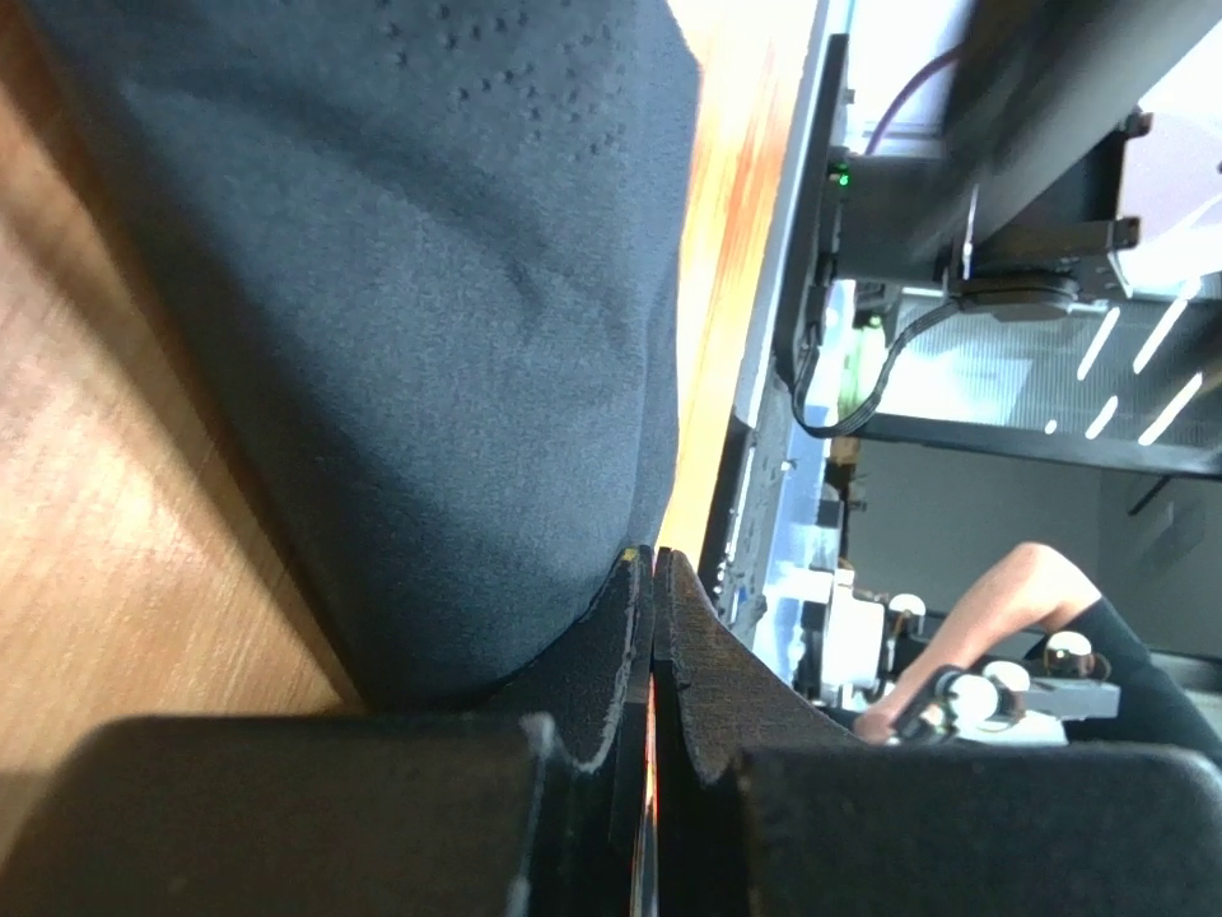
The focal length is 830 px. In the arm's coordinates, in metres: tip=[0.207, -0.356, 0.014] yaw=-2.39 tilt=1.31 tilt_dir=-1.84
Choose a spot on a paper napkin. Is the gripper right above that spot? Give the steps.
Paper napkin: at (404, 287)
Spot straight below the gripper: (585, 561)
Gap right in the picture: about -0.068 m
Gap up in the picture: about 0.059 m
Picture right, in the arm's axes = (cos(yaw), sin(yaw)) = (cos(-2.39), sin(-2.39)) = (-0.731, -0.683)
Picture up, in the arm's axes = (-sin(yaw), cos(yaw)) = (0.683, -0.731)
Move = gap right * picture right + gap up * picture up = -0.068 * (-0.731, -0.683) + 0.059 * (0.683, -0.731) = (0.090, 0.003) m
Target = tip + move = (0.207, -0.356) + (0.090, 0.003) = (0.297, -0.353) m
Length of the move = sqrt(0.090^2 + 0.003^2) = 0.090 m
Lined up (within 0.02 m)? 0.090 >= 0.02, so no
